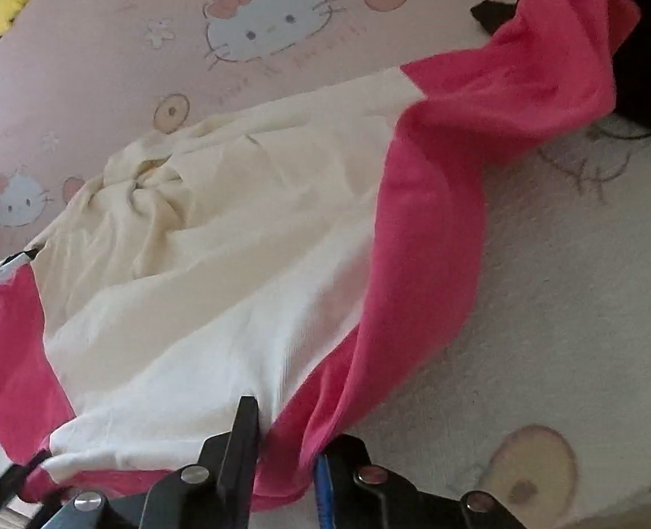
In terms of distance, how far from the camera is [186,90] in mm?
395

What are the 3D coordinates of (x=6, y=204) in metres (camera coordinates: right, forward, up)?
(-0.664, 0.508, 0.157)

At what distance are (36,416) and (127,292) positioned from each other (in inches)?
7.34

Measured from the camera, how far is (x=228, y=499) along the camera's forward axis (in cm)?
6.3

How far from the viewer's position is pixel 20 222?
53.6 centimetres

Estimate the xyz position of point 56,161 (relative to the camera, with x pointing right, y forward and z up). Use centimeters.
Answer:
(-47.2, 47.9, 20.6)

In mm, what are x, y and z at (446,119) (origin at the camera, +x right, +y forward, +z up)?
(53, 136, 63)

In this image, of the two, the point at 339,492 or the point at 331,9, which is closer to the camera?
the point at 339,492

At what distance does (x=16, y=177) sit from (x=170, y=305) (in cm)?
58.4

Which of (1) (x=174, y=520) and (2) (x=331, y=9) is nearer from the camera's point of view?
(1) (x=174, y=520)

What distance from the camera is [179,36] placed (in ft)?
1.171

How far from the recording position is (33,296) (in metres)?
0.336

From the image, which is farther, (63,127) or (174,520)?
(63,127)

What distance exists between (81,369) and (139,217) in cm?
15.7

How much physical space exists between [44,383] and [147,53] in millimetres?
441

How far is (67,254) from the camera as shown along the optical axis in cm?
34.3

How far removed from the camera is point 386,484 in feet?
0.230

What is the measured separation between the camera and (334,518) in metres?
0.062

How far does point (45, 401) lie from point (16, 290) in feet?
0.574

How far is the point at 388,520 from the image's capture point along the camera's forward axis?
5.8 centimetres

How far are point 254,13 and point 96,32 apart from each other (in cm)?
24.5

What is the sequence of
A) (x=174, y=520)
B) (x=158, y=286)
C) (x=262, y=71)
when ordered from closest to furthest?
1. (x=174, y=520)
2. (x=158, y=286)
3. (x=262, y=71)

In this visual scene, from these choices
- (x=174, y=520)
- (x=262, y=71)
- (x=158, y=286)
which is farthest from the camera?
(x=262, y=71)
